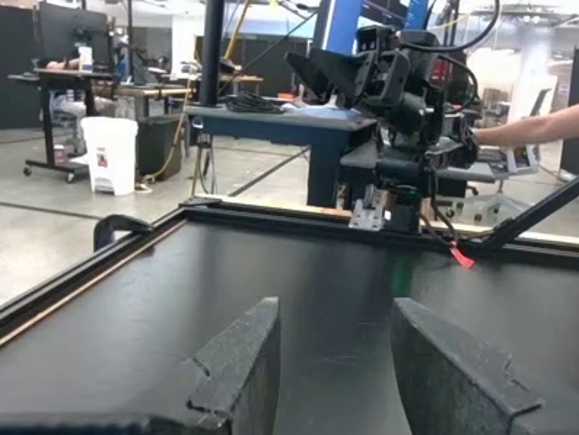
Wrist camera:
Distance of the spot at pixel (538, 326) from the lens? A rough figure will do. Answer: 52 cm
Could you estimate how far the spot at pixel (289, 142) is from the camera? A rough figure will do. Answer: 117 cm
The spot at pixel (9, 129) is less than 380 cm from camera, true? (Y/N) Answer: N
The spot at pixel (76, 243) — depth? A rough figure will do. Answer: 299 cm
Can you tell how far the spot at pixel (557, 339) is from the camera? A rough figure will do. Answer: 49 cm
